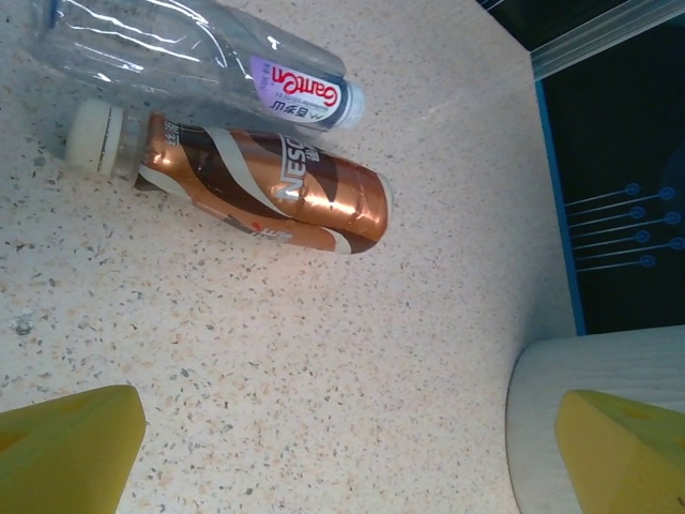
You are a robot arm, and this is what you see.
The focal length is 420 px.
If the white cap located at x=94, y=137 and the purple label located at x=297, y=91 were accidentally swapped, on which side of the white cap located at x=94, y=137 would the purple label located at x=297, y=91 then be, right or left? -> left
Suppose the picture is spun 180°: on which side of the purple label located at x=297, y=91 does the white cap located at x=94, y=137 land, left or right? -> right
